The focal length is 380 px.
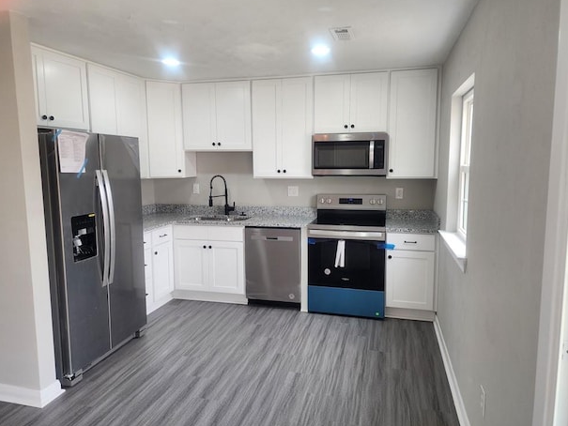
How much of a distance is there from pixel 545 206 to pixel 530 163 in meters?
0.20

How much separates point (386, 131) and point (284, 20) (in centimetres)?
170

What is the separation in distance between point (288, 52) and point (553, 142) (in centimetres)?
241

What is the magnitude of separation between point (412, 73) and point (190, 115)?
2.36 meters

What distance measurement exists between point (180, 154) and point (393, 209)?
2437mm

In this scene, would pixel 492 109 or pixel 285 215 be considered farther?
pixel 285 215

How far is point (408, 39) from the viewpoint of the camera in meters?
2.73

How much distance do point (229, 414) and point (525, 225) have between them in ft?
6.36

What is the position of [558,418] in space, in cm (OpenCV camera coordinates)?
(75, 57, 103)

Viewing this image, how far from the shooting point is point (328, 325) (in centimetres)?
350

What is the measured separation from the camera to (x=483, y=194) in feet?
5.96

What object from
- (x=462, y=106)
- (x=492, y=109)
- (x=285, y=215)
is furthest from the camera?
(x=285, y=215)

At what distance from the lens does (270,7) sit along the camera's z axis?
85.3 inches

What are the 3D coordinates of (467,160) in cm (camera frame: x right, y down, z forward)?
(136, -39, 277)

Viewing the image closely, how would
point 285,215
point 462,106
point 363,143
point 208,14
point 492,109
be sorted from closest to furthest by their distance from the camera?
point 492,109, point 208,14, point 462,106, point 363,143, point 285,215

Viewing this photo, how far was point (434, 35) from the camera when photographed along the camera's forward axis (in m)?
2.63

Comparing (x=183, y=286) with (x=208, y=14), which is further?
(x=183, y=286)

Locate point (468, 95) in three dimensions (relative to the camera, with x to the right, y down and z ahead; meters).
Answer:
(1.35, -0.86, 2.73)

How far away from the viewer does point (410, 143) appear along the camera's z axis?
363 centimetres

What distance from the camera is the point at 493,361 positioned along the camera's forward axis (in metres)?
1.56

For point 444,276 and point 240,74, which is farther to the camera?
point 240,74

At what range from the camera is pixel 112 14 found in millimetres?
2269

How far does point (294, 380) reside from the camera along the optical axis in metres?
2.63
